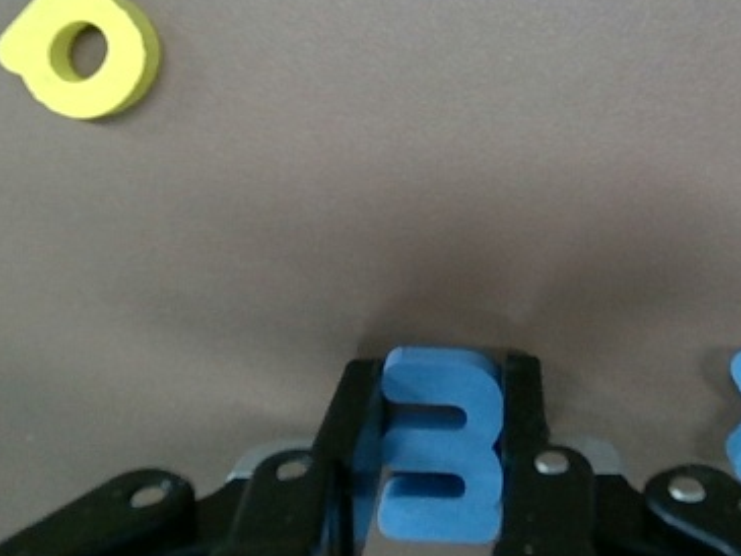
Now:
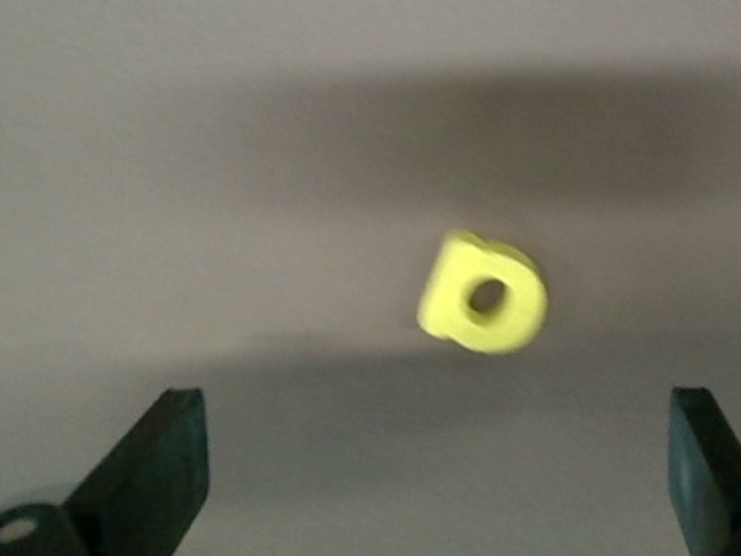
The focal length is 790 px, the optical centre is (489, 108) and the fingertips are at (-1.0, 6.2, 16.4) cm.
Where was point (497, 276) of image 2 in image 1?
[102, 29]
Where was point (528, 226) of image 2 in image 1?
[173, 1]
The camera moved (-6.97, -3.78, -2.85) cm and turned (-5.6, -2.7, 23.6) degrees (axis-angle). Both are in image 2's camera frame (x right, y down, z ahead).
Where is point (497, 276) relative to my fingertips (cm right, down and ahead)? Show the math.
Same point in image 1: (102, 29)
Lens distortion: small
Without the rotation = (102, 29) rotated by (5.6, 2.7, -23.6) degrees = (130, 107)
Parallax in x = 130 − 497 = -367 px
Pixels from centre = 130 − 489 = -359 px
Depth = (focal length × move right − pixels from centre × move ahead) ÷ parallax = (790 × (-6.97) − (-359) × (-2.85)) ÷ (-367) = (-5506.3 − 1023.15) ÷ (-367) = -6529.45 ÷ (-367) = 17.8 cm
Right of the camera = (x − centre x) × depth ÷ focal length = (497 − 489) × 17.8 ÷ 790 = 0.2 cm
Down from the camera = (y − centre y) × depth ÷ focal length = (276 − 108) × 17.8 ÷ 790 = 3.8 cm
Offset = (right, down, depth) − fingertips = (0.2, 3.8, 17.8) − (-1.0, 6.2, 16.4) = (1.2, -2.4, 1.4) cm
Would the fingertips close on that exact spot? no
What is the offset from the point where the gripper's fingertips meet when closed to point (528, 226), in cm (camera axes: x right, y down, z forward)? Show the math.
Same point in image 1: (173, 1)
Lens distortion: small
Without the rotation = (173, 1) rotated by (5.6, 2.7, -23.6) degrees = (180, 54)
Parallax in x = 180 − 528 = -348 px
Pixels from centre = 180 − 489 = -309 px
Depth = (focal length × move right − pixels from centre × move ahead) ÷ parallax = (790 × (-6.97) − (-309) × (-2.85)) ÷ (-348) = (-5506.3 − 880.65) ÷ (-348) = -6386.95 ÷ (-348) = 18.4 cm
Right of the camera = (x − centre x) × depth ÷ focal length = (528 − 489) × 18.4 ÷ 790 = 0.9 cm
Down from the camera = (y − centre y) × depth ÷ focal length = (226 − 108) × 18.4 ÷ 790 = 2.7 cm
Offset = (right, down, depth) − fingertips = (0.9, 2.7, 18.4) − (-1.0, 6.2, 16.4) = (1.9, -3.5, 2.0) cm
Would the fingertips close on that exact spot? no
